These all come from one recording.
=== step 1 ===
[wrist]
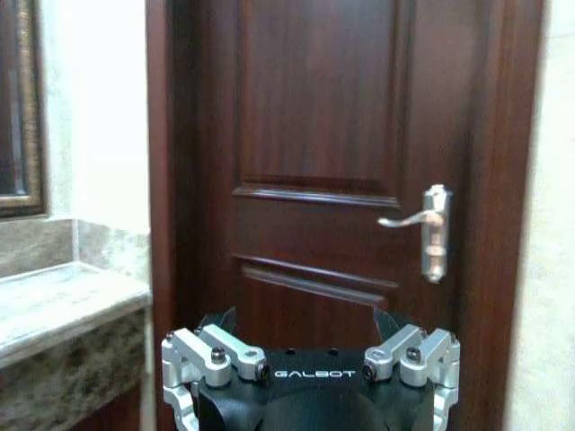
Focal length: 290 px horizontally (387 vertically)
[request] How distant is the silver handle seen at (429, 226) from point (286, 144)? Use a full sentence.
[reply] From point (286, 144) to the silver handle seen at (429, 226) it is 34.1 centimeters.
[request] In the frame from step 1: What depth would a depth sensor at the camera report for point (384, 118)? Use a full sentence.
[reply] The z-distance from the camera to point (384, 118) is 58.5 centimeters.
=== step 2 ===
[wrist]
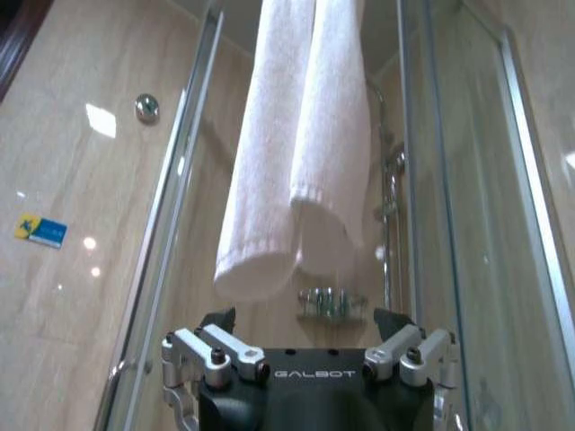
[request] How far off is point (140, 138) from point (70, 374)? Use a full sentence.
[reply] Point (70, 374) and point (140, 138) sit about 60.4 centimeters from each other.
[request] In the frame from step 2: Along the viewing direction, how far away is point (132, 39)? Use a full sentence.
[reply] Measured from the camera, point (132, 39) is 113.1 centimeters away.
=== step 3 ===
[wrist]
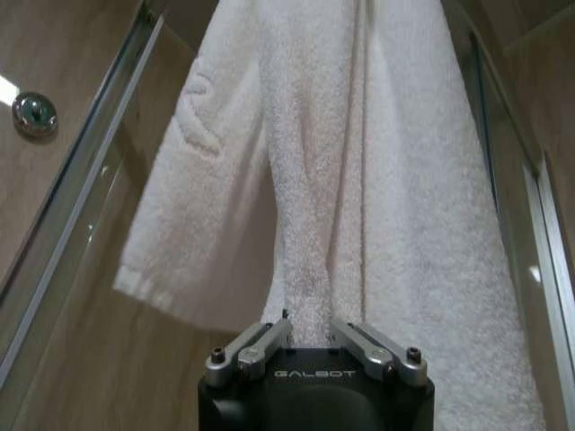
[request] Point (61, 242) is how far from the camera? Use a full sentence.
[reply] From the look of it, point (61, 242) is 40.0 centimeters from the camera.
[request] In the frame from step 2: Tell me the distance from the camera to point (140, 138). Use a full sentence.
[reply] Point (140, 138) has a depth from the camera of 105.3 centimeters.
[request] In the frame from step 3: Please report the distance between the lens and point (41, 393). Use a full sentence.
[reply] The camera is separated from point (41, 393) by 63.3 centimeters.
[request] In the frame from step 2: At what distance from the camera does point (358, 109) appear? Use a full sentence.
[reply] Measured from the camera, point (358, 109) is 35.5 centimeters away.
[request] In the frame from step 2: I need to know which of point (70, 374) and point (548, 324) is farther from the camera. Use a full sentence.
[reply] Of point (70, 374) and point (548, 324), the camera is farther from point (70, 374).
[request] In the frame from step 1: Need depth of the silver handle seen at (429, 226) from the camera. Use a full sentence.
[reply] In camera coordinates, the silver handle seen at (429, 226) has a depth of 54.6 centimeters.
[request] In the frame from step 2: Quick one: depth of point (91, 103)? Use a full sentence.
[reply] The camera is separated from point (91, 103) by 101.2 centimeters.
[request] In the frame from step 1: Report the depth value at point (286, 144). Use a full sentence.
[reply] The distance from the camera to point (286, 144) is 69.1 centimeters.
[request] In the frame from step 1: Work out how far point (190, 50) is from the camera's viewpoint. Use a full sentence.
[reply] Point (190, 50) is at a depth of 75.4 centimeters.
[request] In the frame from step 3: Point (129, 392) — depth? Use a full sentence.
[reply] From where the picture was taken, point (129, 392) is about 73.6 centimeters away.
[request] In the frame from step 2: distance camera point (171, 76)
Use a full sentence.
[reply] From the look of it, point (171, 76) is 116.1 centimeters from the camera.
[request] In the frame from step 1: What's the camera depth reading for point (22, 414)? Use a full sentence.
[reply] The estimated depth of point (22, 414) from the camera is 57.1 centimeters.
